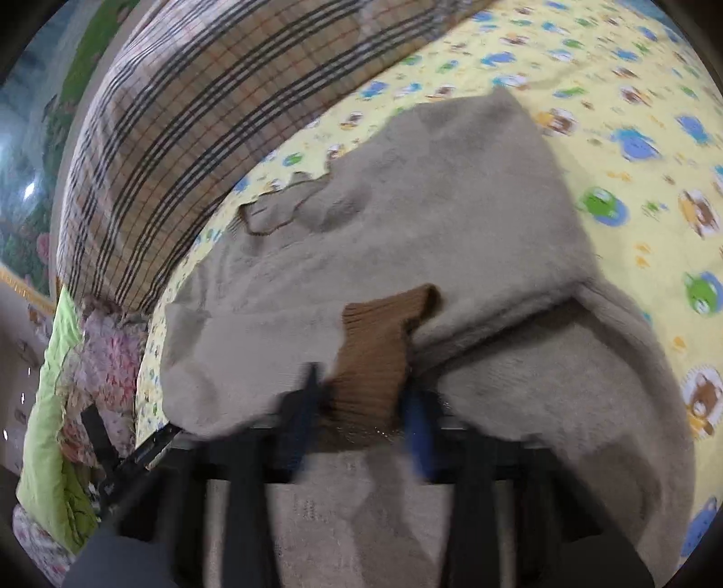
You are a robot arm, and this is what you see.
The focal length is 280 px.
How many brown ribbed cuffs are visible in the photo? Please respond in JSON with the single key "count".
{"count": 1}

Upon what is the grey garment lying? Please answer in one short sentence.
The grey garment is lying on a yellow sheet with a colourful cartoon animal print.

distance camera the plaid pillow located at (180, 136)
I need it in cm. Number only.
30.6

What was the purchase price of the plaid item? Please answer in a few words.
The photo cannot show that.

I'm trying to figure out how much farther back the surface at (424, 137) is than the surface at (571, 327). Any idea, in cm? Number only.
9.1

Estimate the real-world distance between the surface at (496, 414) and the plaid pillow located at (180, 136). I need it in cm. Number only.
48.8

